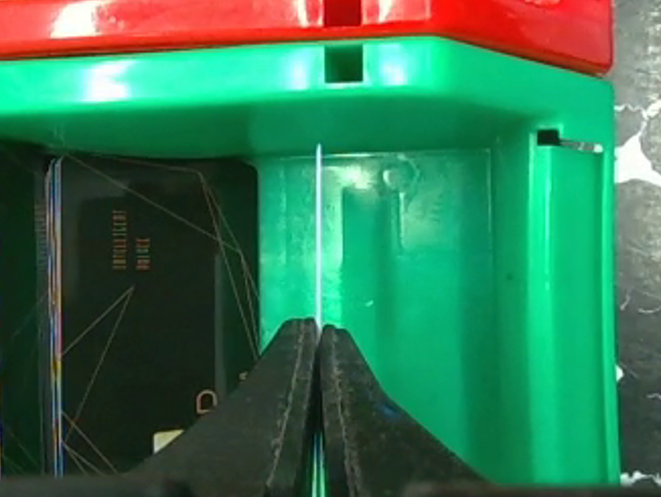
(1) I'm trying to figure out if the point at (382, 61) or the point at (451, 118) is closer to the camera. Which?
Solution: The point at (382, 61) is closer.
(2) Estimate how far from the lens the point at (337, 360) is.
Solution: Roughly 0.12 m from the viewpoint.
(3) closer to camera: the point at (61, 67) or the point at (290, 358)?
Solution: Should be the point at (290, 358).
(4) What is the distance between the camera and the point at (228, 282)?
Solution: Maybe 0.22 m.
(5) In the actual world, the point at (337, 360) is how far from the point at (61, 67)?
Solution: Somewhere around 0.08 m.
